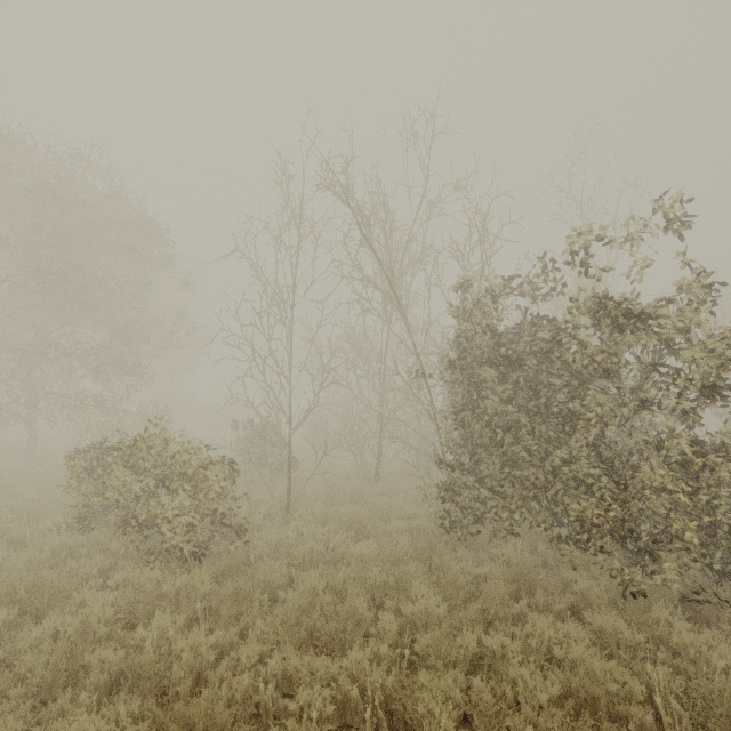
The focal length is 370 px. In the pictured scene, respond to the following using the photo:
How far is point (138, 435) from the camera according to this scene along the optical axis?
693 centimetres

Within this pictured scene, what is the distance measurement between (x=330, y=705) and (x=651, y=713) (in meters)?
3.51

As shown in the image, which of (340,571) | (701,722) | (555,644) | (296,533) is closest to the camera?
(701,722)

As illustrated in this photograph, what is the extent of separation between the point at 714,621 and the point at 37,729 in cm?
897

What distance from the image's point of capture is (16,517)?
905 centimetres

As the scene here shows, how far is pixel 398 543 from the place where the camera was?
8.77 m

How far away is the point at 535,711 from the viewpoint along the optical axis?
3.85m

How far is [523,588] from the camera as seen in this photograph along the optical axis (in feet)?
20.2

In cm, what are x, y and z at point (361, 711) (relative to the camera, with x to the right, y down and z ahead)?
(-4, 370, 392)

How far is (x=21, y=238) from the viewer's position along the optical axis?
532 inches

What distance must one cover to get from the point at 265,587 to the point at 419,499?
23.5ft

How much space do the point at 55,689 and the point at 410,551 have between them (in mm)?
5837

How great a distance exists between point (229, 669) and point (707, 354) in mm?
7310

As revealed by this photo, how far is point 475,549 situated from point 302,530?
4.27m

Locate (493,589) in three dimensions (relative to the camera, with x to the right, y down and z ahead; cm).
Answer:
(211, 369, 601)

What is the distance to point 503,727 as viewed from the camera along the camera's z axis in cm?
363

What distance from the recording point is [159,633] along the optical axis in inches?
179

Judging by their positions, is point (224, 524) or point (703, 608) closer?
point (703, 608)

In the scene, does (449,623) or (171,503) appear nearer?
(449,623)

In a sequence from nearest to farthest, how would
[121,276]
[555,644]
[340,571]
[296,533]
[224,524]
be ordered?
1. [555,644]
2. [340,571]
3. [224,524]
4. [296,533]
5. [121,276]

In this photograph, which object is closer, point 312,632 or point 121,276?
point 312,632

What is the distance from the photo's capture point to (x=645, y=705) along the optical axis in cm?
401

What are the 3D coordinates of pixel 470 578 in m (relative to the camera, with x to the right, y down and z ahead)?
(1.91, 3.90, 6.68)
